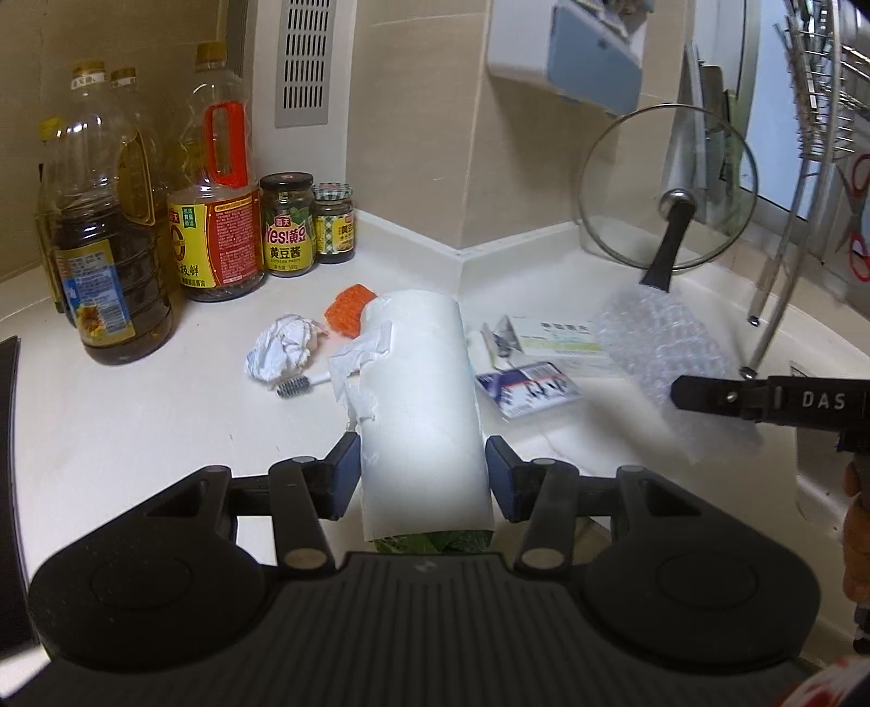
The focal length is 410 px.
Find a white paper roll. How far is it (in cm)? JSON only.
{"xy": [424, 462], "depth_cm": 13.2}
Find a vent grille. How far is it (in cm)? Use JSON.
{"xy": [306, 20], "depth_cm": 38.0}
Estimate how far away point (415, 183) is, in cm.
46.6
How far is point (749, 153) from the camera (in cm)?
42.7
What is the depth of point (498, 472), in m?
0.123
